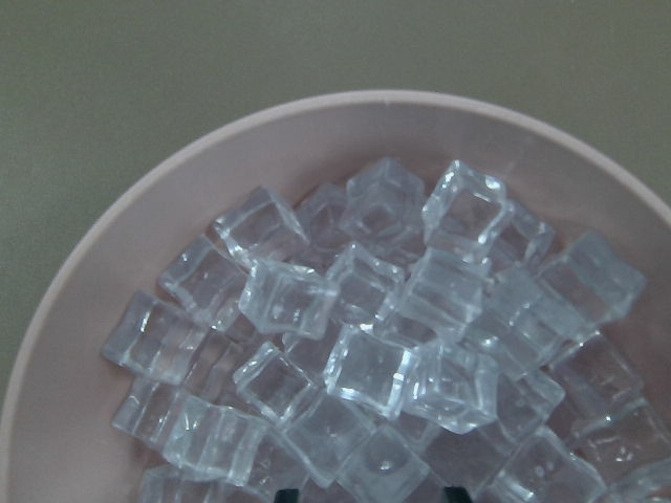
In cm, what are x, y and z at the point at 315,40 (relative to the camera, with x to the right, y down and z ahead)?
(-1.0, -10.4, 23.6)

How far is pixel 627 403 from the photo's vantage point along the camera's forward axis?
0.15m

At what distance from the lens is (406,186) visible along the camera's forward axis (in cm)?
15.5

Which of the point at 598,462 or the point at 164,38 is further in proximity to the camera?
the point at 164,38

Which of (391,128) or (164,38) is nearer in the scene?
(391,128)

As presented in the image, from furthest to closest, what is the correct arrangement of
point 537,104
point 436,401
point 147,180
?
1. point 537,104
2. point 436,401
3. point 147,180

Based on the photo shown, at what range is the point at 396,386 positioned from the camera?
6.04 inches

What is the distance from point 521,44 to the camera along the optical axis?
23.2 cm

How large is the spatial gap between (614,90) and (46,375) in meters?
0.26

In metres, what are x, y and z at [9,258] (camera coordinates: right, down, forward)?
(-0.155, 0.002, 0.231)

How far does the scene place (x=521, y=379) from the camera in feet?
0.50

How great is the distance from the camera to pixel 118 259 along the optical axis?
0.464 ft

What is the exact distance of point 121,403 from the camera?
0.16 m

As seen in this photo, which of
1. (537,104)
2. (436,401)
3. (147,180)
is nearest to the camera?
(147,180)

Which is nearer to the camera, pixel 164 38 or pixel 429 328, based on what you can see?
pixel 429 328

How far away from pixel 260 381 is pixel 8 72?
20.8 centimetres

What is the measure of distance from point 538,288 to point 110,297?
5.14 inches

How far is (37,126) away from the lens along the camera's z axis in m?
0.24

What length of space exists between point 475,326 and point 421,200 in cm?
4.3

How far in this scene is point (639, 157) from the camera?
0.737 ft

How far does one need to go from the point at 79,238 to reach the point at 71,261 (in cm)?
11.3

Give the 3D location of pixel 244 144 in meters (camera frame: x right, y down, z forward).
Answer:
(-0.025, -0.031, 0.136)

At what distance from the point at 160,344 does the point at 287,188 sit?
0.217 feet
